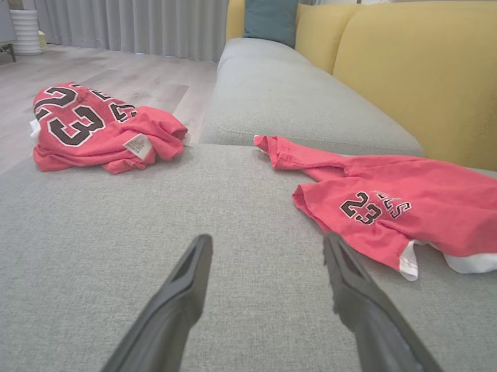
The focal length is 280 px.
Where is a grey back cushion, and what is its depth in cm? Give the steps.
Position in the image: (269, 22)
Edge pixels: (244, 20), (295, 23)
Apparent span = sqrt((295 - 244)^2 + (23 - 20)^2) = 51 px
Real span: about 44.8 cm
Depth = focal length * real span / apparent span = 280 * 44.8 / 51 = 246.0 cm
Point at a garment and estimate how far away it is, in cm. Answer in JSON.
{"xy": [93, 125], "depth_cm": 37.8}
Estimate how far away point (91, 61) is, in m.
2.572
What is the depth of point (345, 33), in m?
1.395
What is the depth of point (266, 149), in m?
0.411
